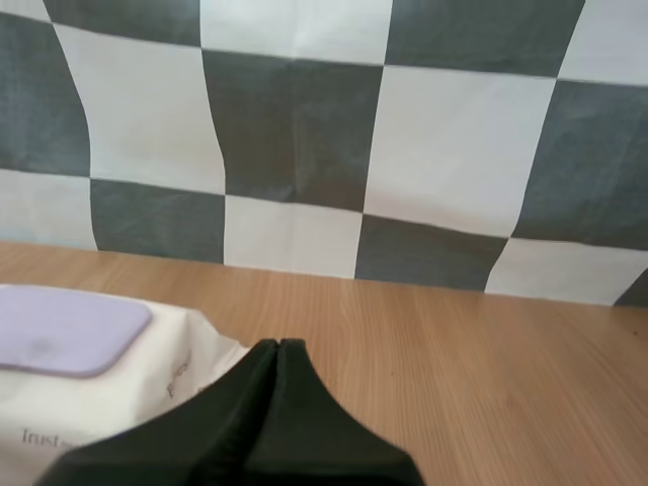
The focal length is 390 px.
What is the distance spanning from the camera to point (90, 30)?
353mm

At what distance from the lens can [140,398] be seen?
20.3 centimetres

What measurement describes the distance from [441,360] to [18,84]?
0.50 m

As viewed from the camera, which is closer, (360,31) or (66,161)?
(360,31)

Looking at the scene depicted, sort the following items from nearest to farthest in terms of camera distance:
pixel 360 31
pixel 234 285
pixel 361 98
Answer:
pixel 360 31 → pixel 361 98 → pixel 234 285

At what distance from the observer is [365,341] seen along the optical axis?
14.41 inches

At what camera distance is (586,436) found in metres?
0.29

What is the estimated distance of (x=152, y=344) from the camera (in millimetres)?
235

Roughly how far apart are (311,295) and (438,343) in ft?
0.46

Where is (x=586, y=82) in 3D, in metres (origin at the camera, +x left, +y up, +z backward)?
(-0.232, 0.147, -0.346)

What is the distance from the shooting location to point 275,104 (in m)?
0.36

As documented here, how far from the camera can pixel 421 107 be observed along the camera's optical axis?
0.35m

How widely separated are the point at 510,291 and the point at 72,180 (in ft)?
1.71

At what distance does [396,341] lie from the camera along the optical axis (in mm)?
371

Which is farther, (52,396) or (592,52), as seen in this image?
(592,52)

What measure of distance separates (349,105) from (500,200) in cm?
18.0

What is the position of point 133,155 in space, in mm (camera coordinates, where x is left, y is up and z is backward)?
(209, 99, -422)
